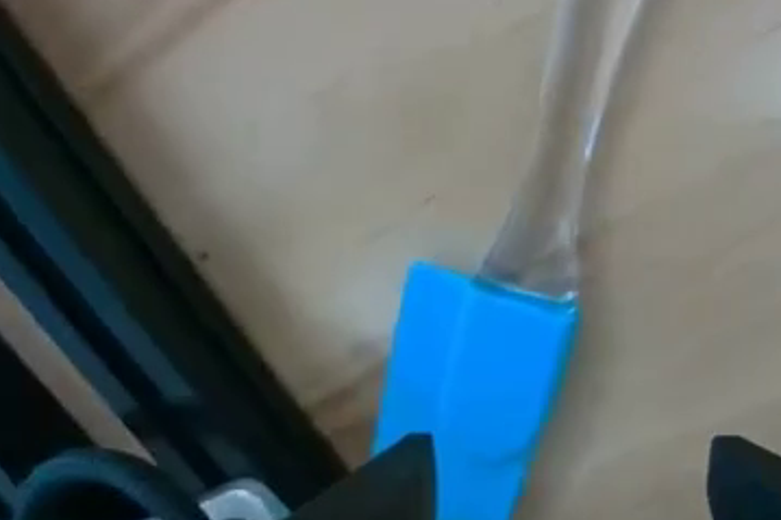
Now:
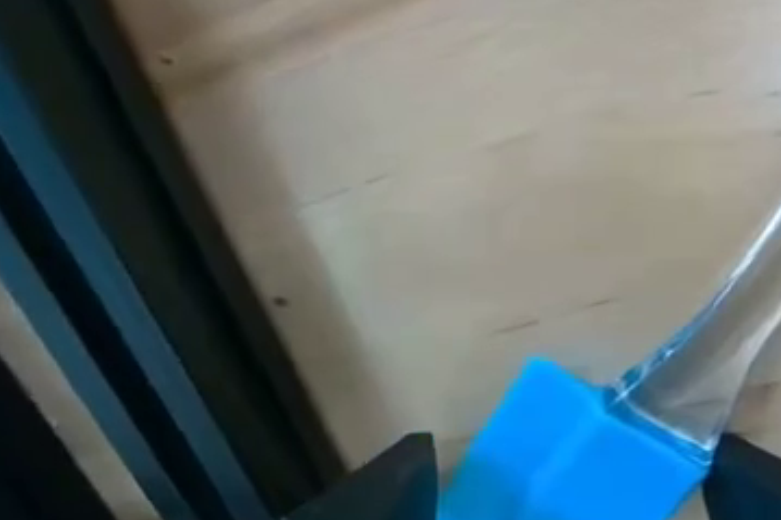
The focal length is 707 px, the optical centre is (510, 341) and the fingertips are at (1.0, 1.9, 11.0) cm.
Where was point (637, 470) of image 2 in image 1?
[519, 332]
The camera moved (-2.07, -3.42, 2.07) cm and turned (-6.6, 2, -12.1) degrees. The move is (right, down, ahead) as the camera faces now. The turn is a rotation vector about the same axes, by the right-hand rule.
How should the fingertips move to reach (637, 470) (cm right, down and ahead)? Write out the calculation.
In image 1: (519, 332)
Lens distortion: small
With the camera's turn undone = (519, 332) rotated by (6.6, -2, 12.1) degrees = (505, 250)
Parallax in y = 250 - 470 = -220 px
Pixels from centre = 250 - 341 = -91 px
Depth = (focal length × move down - pixels from centre × move ahead) / parallax = (707 × (-3.42) - (-91) × 2.07) / (-220) = (-2417.94 - (-188.37)) / (-220) = -2229.57 / (-220) = 10.1 cm
Right of the camera = (x - centre x) × depth / focal length = (637 - 510) × 10.1 / 707 = 1.8 cm
Down from the camera = (y - centre y) × depth / focal length = (470 - 341) × 10.1 / 707 = 1.8 cm
From the fingertips = (right, down, depth) - fingertips = (1.8, 1.8, 10.1) - (1.0, 1.9, 11.0) = (0.8, -0.1, -0.9) cm
Between the fingers? yes
